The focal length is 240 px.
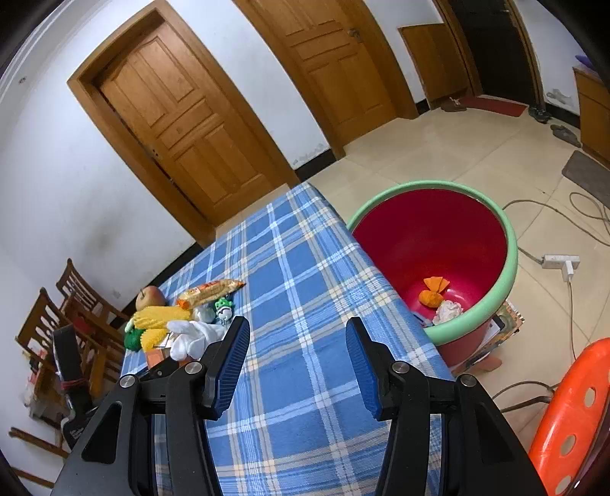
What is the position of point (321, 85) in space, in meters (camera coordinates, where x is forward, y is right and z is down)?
(1.567, 0.184, -1.464)

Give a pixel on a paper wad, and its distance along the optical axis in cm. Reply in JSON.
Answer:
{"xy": [448, 309], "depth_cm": 36.4}

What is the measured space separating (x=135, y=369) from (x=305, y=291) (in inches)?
15.28

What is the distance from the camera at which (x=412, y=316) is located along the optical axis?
0.19 meters

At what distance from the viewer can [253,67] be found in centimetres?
120.2

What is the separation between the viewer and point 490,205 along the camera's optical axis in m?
0.21

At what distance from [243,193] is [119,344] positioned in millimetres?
1641

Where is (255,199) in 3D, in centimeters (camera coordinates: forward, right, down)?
(203.2, -39.5, -54.7)

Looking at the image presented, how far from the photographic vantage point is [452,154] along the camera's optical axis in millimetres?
1133

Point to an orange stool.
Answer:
[572,412]

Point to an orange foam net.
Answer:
(433, 292)

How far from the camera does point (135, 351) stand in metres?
0.40

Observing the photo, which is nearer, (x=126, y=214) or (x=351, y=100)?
(x=126, y=214)

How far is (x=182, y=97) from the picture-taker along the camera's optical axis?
1.34m

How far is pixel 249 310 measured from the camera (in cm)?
29.8

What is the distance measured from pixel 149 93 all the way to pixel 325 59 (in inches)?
57.97

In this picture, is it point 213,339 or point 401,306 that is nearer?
point 401,306

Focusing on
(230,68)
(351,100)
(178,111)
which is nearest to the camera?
(230,68)

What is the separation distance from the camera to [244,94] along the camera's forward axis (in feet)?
4.29

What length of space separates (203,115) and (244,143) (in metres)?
0.43
